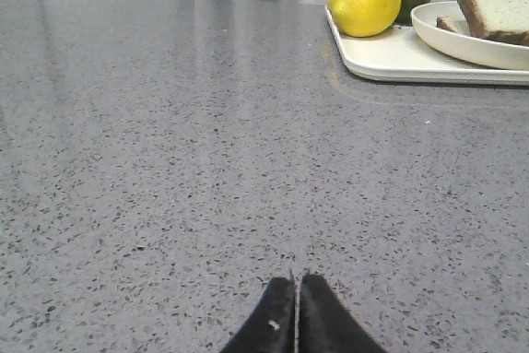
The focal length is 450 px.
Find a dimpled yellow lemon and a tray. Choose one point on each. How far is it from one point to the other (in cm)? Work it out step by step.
Dimpled yellow lemon: pixel (357, 17), depth ≈ 46.2 cm
Tray: pixel (393, 55), depth ≈ 44.0 cm
Gap across the image ≈ 5.6 cm
Depth gap = 46.2 - 44.0 = 2.2 cm
Straight-line distance = √(gap across the image² + depth gap²) = √(5.6² + 2.2²) = 6.0 cm
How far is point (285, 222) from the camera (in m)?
0.22
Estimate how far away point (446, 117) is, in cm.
33.3
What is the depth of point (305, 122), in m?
0.32
